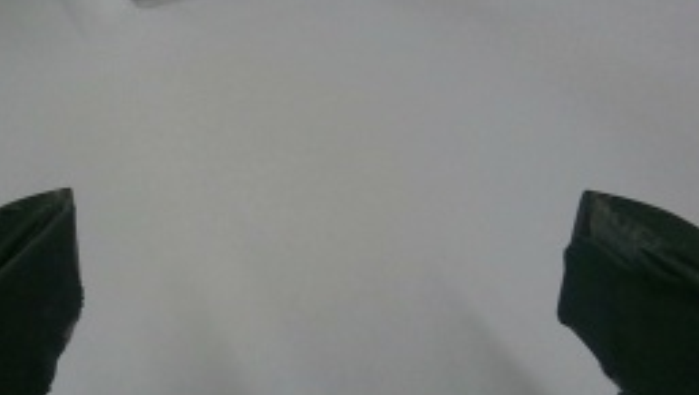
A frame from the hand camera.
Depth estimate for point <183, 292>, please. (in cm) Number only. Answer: 20.4
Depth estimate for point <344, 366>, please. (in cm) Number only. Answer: 19.0
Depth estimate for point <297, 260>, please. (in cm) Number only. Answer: 21.9
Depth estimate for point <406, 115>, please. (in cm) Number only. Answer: 28.7
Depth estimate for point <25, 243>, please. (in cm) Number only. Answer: 7.0
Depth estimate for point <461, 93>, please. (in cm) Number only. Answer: 30.4
